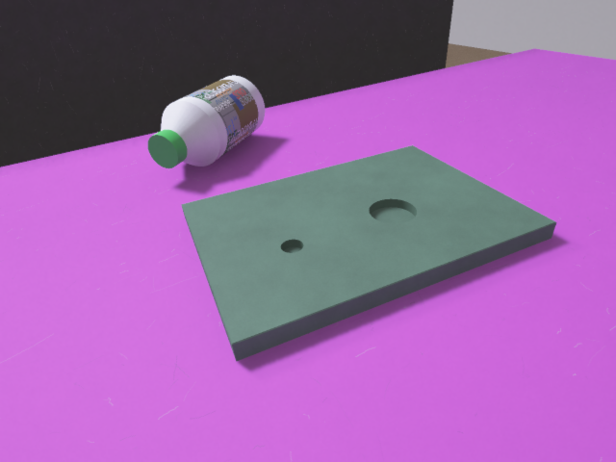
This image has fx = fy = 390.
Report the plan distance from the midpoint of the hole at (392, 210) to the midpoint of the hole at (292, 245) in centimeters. 7
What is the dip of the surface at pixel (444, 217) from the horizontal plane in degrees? 0
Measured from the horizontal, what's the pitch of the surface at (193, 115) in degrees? 47
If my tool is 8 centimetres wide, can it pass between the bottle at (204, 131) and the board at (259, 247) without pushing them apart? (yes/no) no
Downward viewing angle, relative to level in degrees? 34
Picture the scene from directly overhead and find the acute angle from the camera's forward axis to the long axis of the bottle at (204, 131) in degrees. 24
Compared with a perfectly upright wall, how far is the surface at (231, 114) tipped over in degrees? 22
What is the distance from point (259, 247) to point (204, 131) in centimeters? 15
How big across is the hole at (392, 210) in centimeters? 3
